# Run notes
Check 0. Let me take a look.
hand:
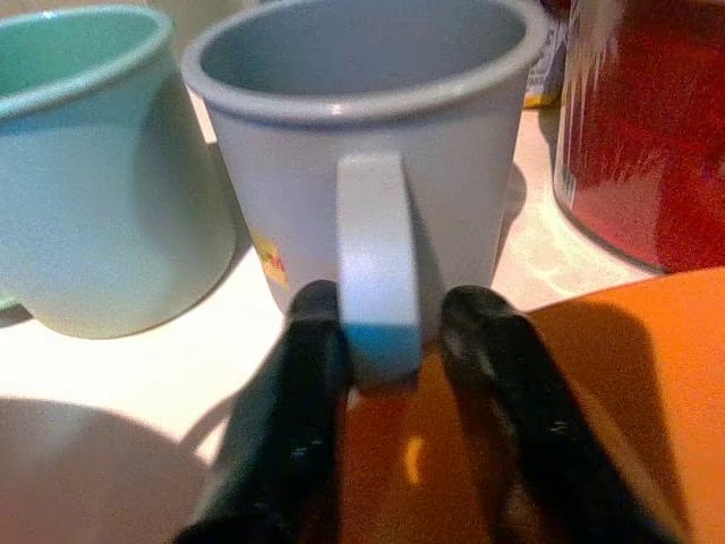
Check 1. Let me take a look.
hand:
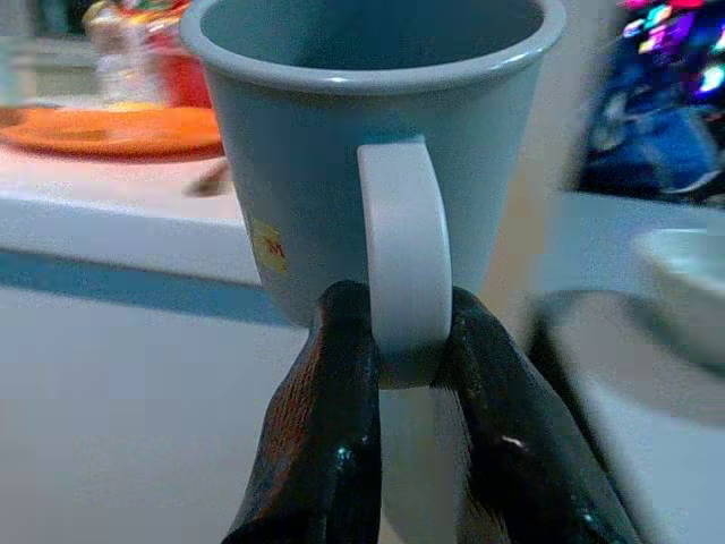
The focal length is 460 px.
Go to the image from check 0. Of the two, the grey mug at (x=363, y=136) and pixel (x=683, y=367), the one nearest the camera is the grey mug at (x=363, y=136).
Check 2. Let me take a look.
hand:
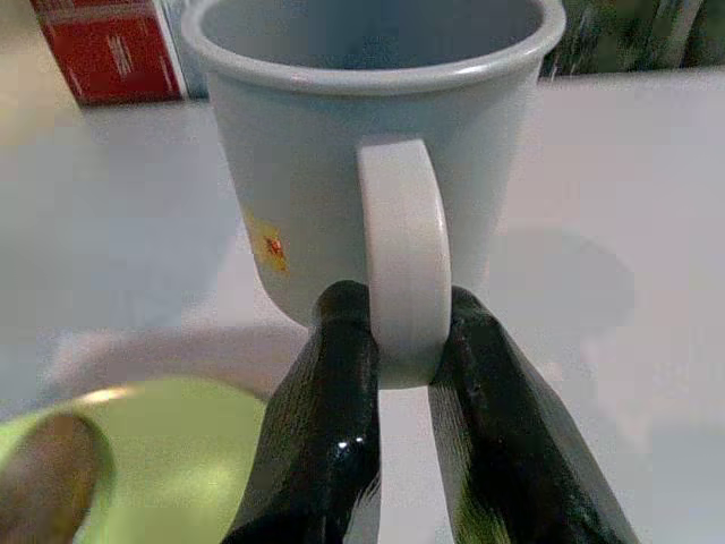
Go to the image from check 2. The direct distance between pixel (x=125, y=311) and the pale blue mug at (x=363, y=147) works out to 22.9 centimeters.
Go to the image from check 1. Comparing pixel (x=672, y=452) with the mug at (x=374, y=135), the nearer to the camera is the mug at (x=374, y=135).
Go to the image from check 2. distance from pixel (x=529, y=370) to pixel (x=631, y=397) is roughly 16.1 centimeters
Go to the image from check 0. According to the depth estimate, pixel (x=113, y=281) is 13.4 centimeters from the camera.
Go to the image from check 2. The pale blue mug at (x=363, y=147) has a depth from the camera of 8.5 centimeters.
